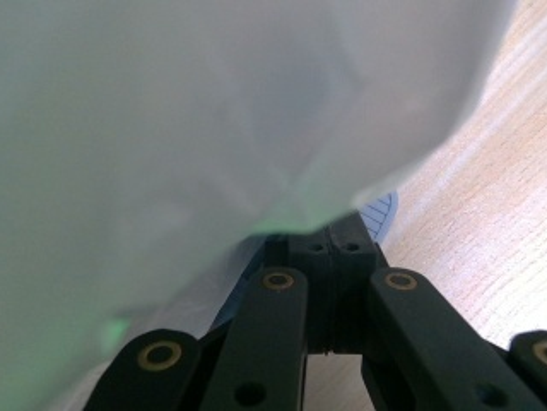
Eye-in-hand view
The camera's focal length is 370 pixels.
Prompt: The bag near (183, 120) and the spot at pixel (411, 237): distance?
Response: ~3.4 inches

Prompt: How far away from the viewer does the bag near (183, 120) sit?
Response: ~5.2 inches

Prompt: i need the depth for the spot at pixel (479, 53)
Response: ~4.8 inches

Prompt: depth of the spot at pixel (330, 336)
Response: ~3.0 inches

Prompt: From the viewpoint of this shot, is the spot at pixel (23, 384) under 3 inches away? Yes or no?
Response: no

